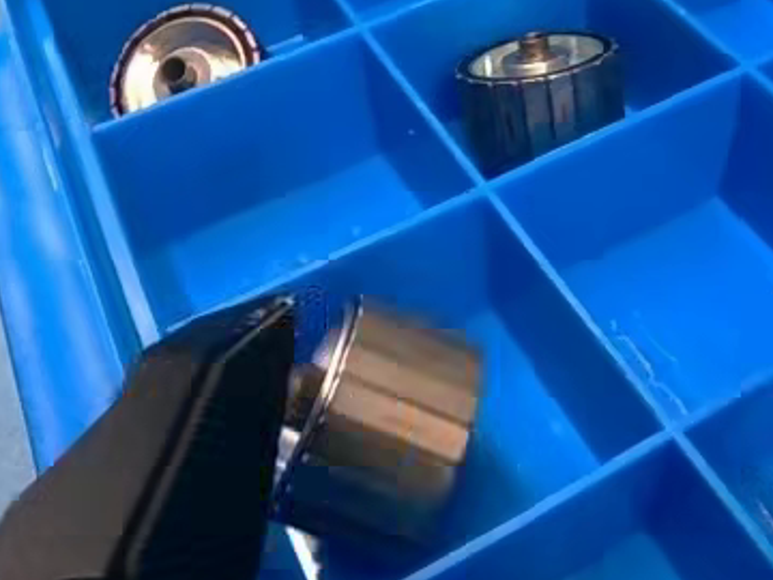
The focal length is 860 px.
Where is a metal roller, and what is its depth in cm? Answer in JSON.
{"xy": [540, 91], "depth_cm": 16.5}
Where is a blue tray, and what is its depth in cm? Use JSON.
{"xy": [645, 570], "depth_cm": 13.2}
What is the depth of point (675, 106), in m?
0.15
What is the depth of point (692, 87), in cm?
17.4
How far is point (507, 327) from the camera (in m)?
0.16
